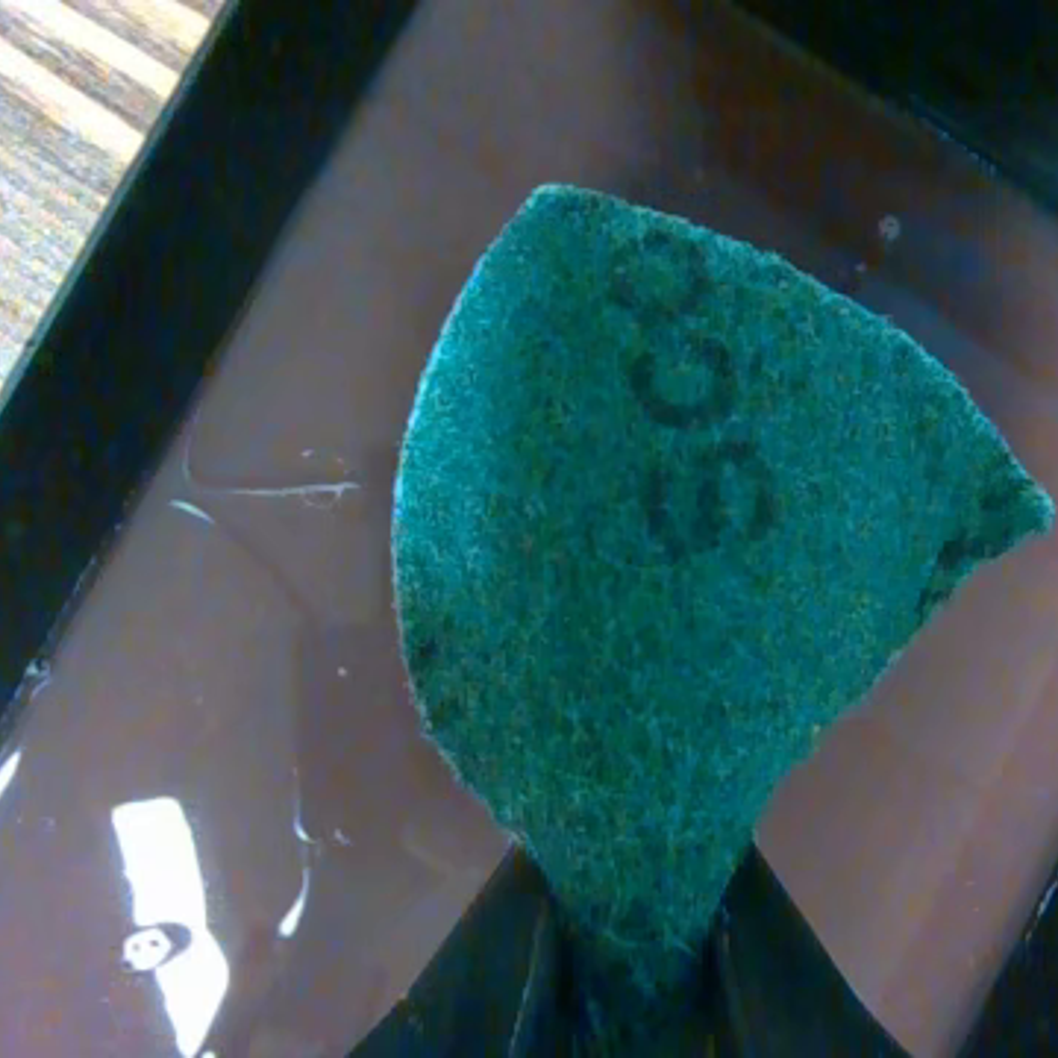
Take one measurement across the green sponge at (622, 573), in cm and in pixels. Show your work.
Real span ≈ 4.3 cm
Opposite edges: (414, 412), (825, 731)
Apparent span = sqrt((825 - 414)^2 + (731 - 412)^2) = 520 px
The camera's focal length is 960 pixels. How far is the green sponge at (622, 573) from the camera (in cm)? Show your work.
Depth = focal length * real span / apparent span = 960 * 4.3 / 520 = 7.9 cm
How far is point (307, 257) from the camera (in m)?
0.150
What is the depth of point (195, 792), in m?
0.151
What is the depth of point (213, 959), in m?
0.153
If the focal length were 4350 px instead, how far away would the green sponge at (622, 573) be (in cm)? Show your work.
Depth = focal length * real span / apparent span = 4350 * 4.3 / 520 = 36.0 cm
